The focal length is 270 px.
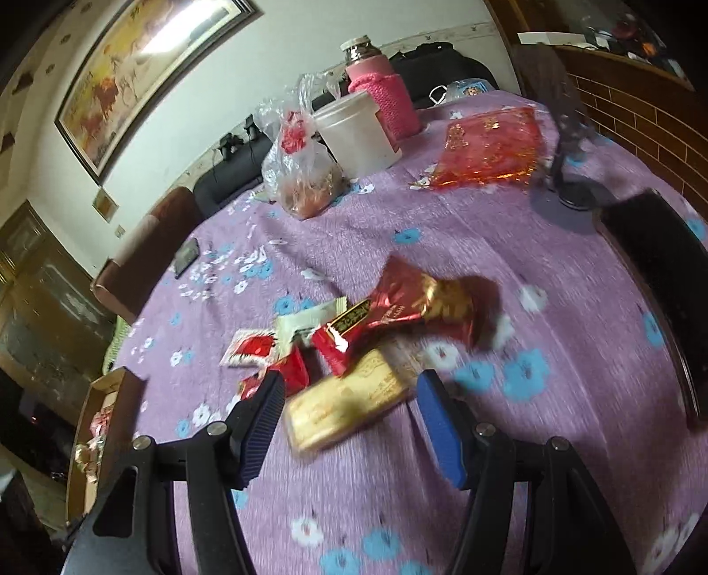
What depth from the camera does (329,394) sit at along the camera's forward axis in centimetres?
14.5

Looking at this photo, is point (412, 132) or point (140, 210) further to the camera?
point (140, 210)

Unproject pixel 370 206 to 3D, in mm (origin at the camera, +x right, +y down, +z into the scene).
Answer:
(21, -102, 266)

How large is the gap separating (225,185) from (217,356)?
147.4cm

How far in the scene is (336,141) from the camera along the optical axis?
0.936ft

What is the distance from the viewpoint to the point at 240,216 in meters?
0.51

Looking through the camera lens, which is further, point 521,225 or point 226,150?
point 226,150

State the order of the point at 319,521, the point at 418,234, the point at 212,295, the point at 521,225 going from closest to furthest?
the point at 319,521 → the point at 521,225 → the point at 418,234 → the point at 212,295

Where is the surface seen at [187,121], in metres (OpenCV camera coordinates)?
(-1.052, -1.193, 1.232)

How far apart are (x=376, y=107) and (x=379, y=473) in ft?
1.17

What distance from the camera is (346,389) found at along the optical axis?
0.464 ft

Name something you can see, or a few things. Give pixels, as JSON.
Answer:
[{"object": "large framed horse painting", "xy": [146, 58]}]

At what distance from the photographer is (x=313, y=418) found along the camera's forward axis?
0.14 metres

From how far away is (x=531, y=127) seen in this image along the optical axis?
190 millimetres

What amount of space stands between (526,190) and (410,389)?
0.18m

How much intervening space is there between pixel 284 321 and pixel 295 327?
0.050 ft

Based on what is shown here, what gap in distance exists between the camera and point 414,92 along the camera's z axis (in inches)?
38.90

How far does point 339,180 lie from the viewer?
321 mm
